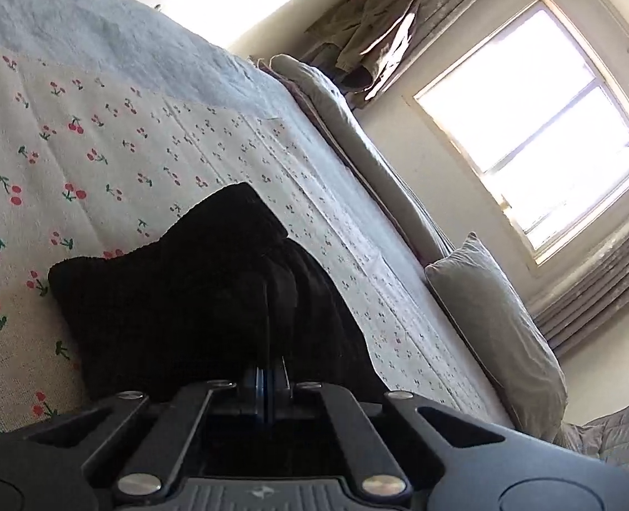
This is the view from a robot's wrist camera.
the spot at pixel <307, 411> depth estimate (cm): 9.9
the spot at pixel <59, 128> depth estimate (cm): 25.0
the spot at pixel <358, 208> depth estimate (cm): 87.9
